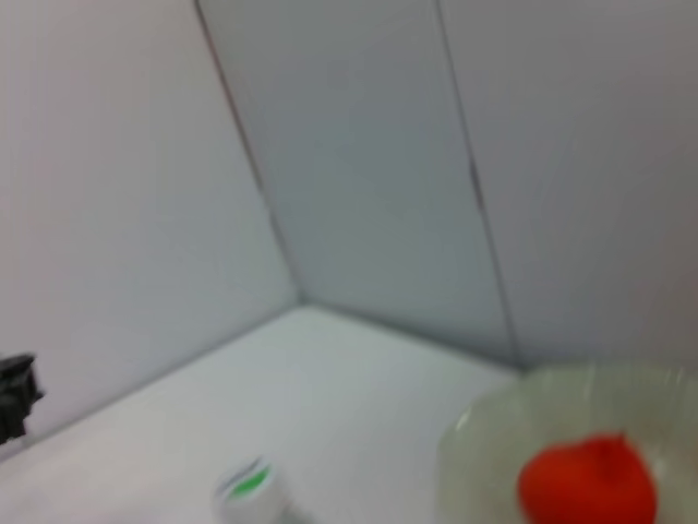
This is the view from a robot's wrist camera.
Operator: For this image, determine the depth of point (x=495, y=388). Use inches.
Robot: Approximately 24.5 inches
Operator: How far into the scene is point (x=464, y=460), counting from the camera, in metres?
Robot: Approximately 0.475 metres
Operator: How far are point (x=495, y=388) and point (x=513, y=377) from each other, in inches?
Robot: Approximately 0.9 inches
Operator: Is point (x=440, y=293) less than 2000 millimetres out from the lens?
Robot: Yes
